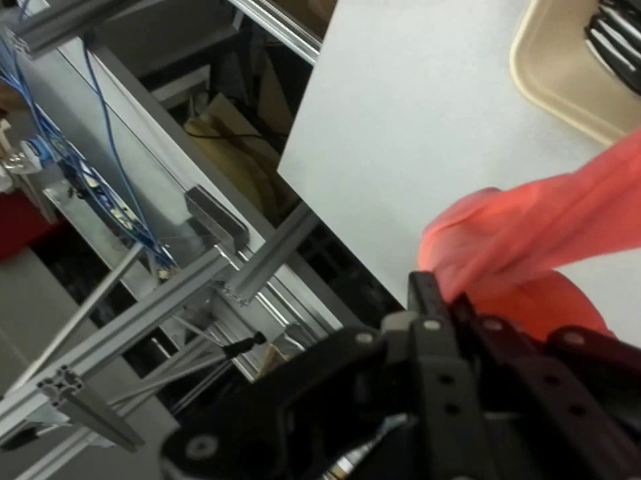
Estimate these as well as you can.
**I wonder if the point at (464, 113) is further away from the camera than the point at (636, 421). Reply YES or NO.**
YES

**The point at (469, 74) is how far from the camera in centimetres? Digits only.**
34.3

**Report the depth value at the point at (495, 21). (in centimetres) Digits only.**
30.7

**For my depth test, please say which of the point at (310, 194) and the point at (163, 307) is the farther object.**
point at (163, 307)

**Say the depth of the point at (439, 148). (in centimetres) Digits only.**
40.5

